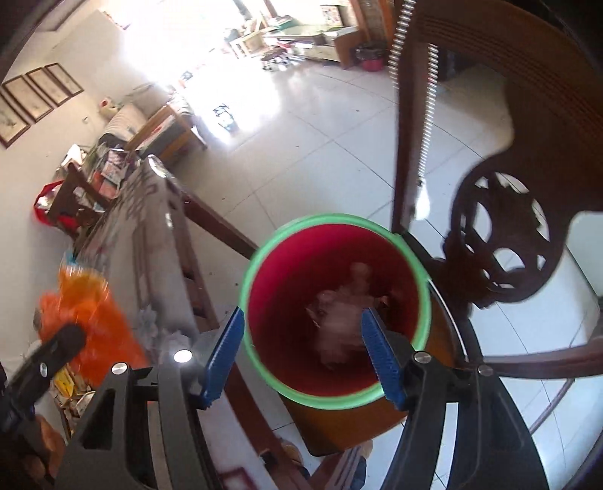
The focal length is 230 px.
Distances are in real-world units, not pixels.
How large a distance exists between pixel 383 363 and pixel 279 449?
0.870 ft

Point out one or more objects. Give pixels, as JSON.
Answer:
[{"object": "red bin", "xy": [335, 309]}]

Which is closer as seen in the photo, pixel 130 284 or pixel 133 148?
pixel 130 284

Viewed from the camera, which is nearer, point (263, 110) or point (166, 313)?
point (166, 313)

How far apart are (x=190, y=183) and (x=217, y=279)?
98.4 centimetres

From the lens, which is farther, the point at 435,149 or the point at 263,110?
the point at 263,110

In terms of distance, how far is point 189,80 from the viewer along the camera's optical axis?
3477 mm

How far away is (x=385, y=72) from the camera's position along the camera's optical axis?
58.86 inches

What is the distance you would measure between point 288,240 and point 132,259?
0.945ft

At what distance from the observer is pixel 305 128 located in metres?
1.468

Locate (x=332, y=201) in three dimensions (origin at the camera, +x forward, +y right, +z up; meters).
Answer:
(1.147, 0.155, 0.263)

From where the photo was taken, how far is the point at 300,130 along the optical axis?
1477 mm

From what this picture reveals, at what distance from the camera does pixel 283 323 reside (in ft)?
1.298

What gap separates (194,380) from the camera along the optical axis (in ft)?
0.213

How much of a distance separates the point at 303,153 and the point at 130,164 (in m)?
1.356

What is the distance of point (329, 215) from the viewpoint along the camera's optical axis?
0.314 metres

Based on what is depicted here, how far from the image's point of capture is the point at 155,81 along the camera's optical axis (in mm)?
2083

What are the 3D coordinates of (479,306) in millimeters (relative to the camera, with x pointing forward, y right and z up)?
(273, 274, -81)
